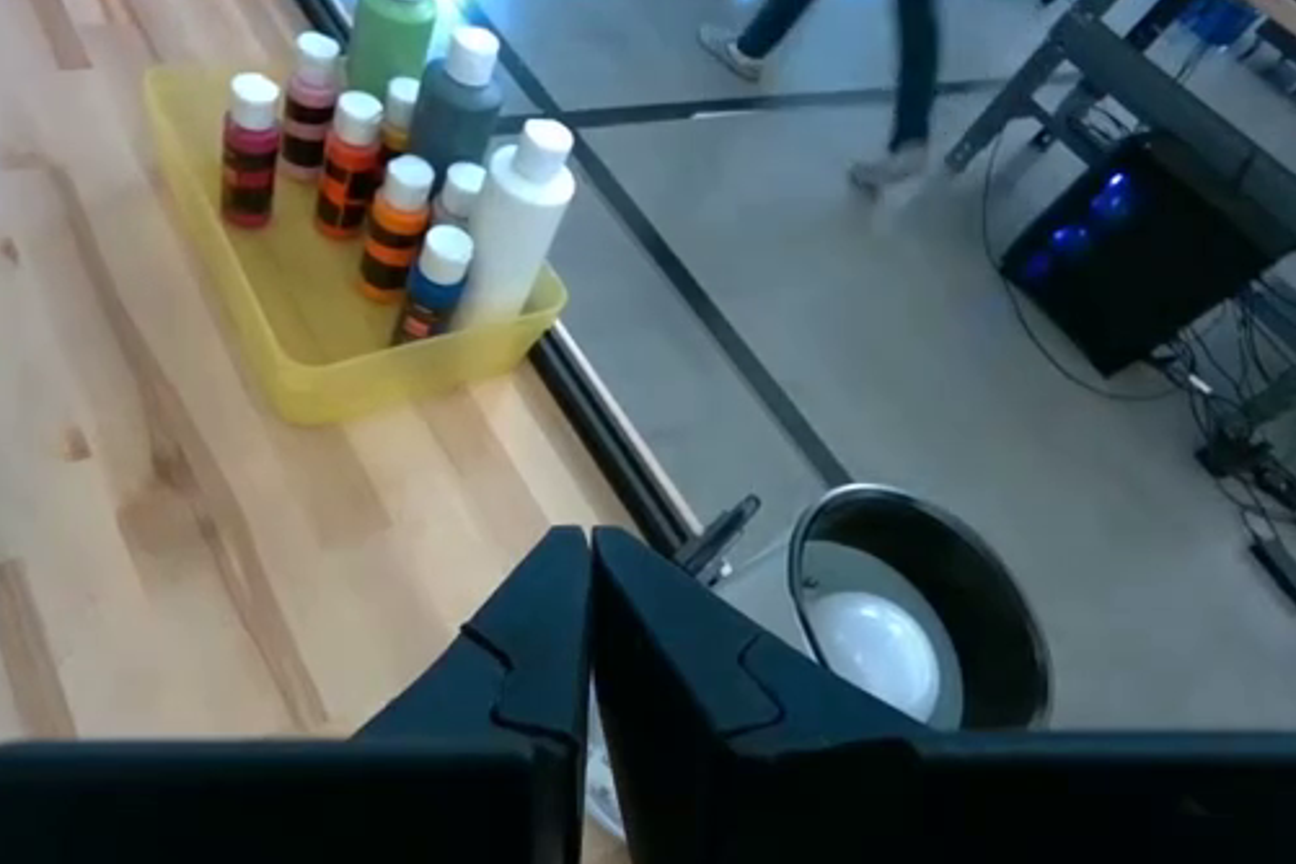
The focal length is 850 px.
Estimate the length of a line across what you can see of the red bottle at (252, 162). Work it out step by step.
Physical size ~ 9.8 cm
Opposite edges: (252, 73), (252, 226)
Size in pixels = 226 - 73 = 153 px
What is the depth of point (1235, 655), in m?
1.874
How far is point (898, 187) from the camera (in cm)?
262.5
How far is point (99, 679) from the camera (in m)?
0.379
